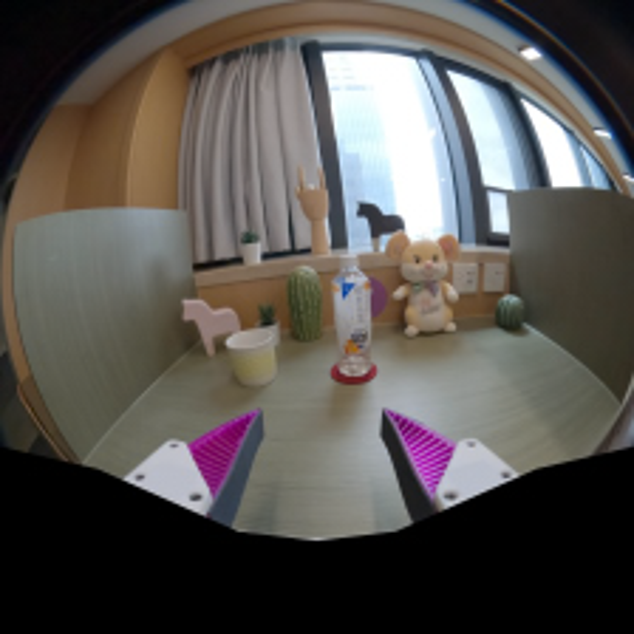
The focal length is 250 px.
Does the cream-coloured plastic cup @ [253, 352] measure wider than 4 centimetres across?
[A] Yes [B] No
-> [A] Yes
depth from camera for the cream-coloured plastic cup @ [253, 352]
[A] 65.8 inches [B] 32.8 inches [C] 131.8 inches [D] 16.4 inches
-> [D] 16.4 inches
